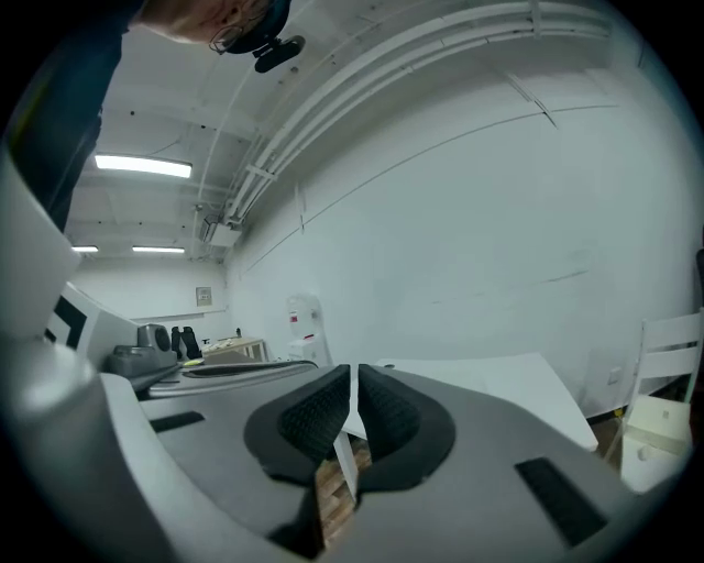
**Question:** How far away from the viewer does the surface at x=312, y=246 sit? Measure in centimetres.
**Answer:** 168 centimetres

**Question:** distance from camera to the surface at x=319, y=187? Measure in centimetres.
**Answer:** 161 centimetres

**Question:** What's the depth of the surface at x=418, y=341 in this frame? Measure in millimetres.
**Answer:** 1048 millimetres

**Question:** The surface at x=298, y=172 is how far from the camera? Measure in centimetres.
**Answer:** 182 centimetres

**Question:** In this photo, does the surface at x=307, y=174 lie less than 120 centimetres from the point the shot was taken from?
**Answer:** No

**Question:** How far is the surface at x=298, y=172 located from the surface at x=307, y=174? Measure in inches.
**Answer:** 8 inches

